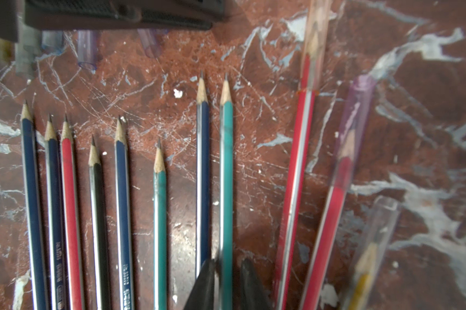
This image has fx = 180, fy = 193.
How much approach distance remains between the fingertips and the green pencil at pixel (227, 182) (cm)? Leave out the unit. 2.1
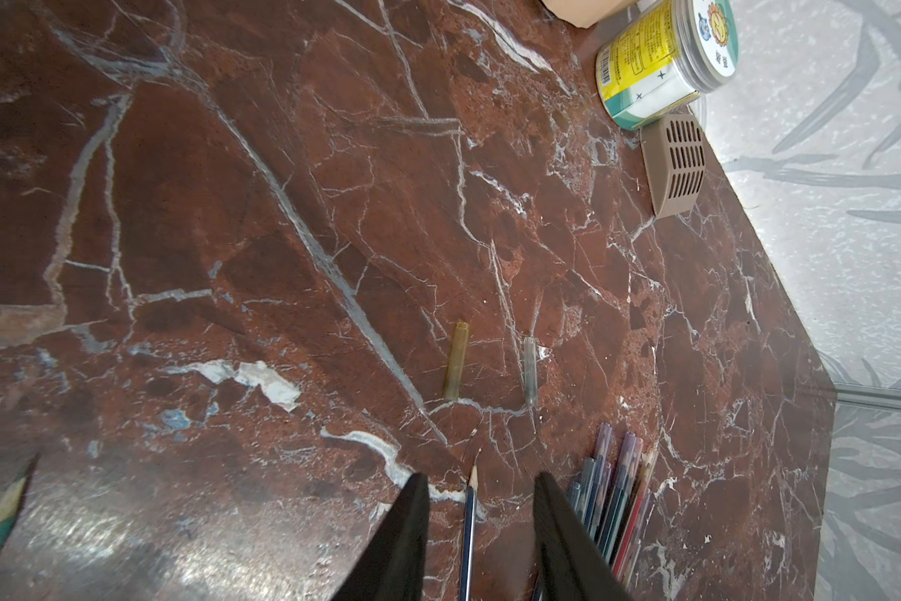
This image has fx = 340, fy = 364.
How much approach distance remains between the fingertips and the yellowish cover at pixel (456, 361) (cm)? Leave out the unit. 11.7
